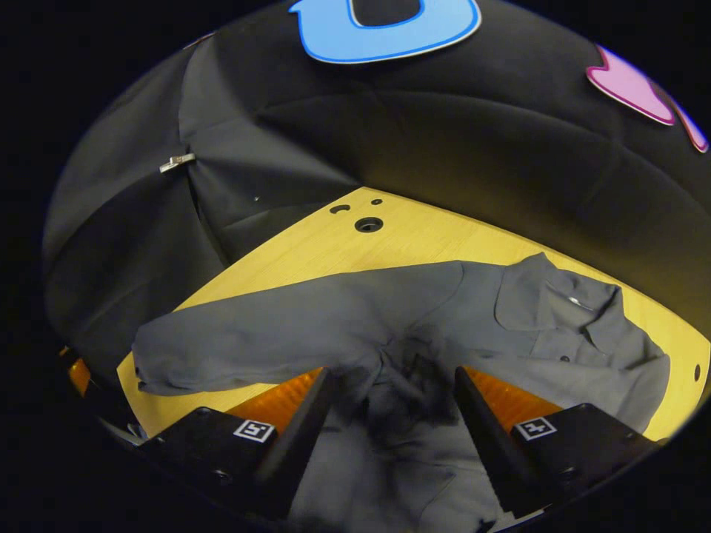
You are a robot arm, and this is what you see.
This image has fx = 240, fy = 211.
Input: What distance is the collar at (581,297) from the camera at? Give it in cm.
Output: 22.5 centimetres
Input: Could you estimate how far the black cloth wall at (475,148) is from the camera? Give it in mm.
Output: 273 millimetres
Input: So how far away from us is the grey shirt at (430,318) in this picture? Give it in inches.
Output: 10.0 inches
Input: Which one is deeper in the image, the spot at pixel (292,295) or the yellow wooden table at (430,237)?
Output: The yellow wooden table at (430,237)
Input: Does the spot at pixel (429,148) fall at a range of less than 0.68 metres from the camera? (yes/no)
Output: Yes
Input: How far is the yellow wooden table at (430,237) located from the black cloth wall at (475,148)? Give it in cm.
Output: 19.0 centimetres
